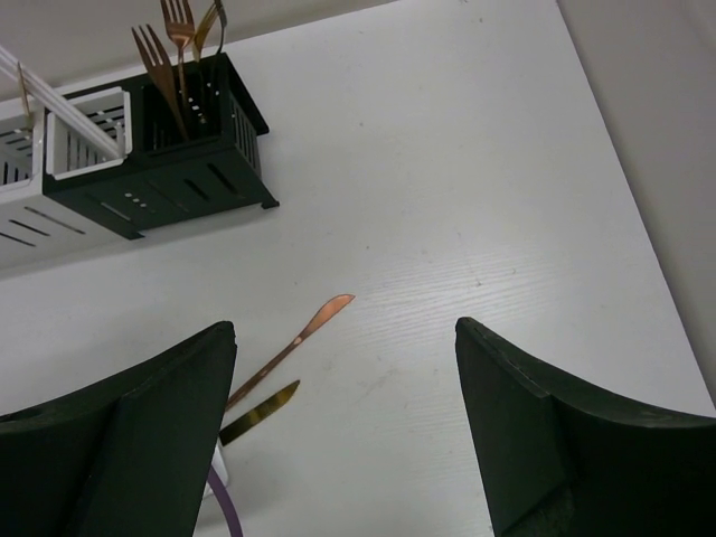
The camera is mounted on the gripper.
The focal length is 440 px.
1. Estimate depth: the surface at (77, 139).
0.449 m
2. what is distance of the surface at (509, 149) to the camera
0.492 m
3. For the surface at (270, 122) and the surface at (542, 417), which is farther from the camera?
the surface at (270, 122)
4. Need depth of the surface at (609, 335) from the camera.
0.427 m
